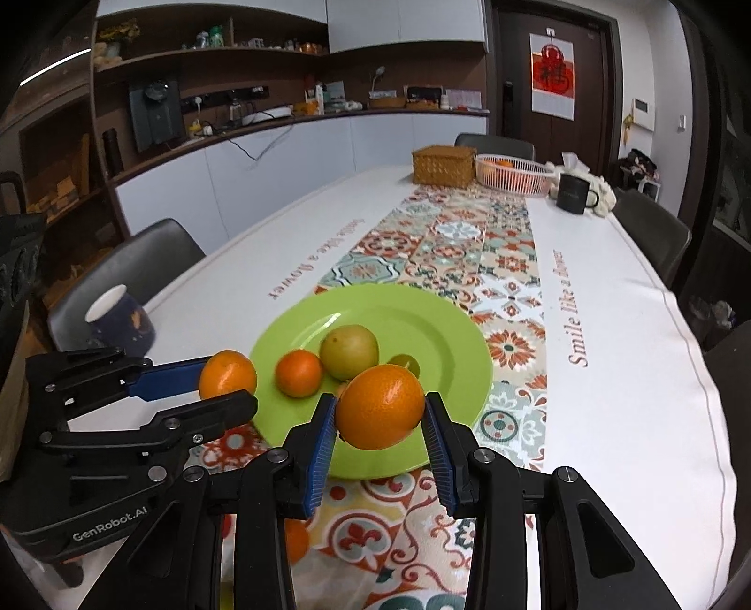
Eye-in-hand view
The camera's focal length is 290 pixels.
After an up-down flip of the picture, where would the dark mug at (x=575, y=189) sit relative to the orange at (x=381, y=405): right or left?
A. right B. left
A.
To grab the dark mug from the side while staying clear of the orange at (x=381, y=405), approach from its left or right side, camera's view?
A. right B. left
A.
Would the dark mug need a longer hook than the orange at (x=381, y=405) to pull it in to the camera?
A. no B. yes
B.
If the camera's view of one object were obstructed by the other after lining them up, which would be getting obstructed, the dark mug or the orange at (x=381, y=405)?
A. the dark mug B. the orange
A.
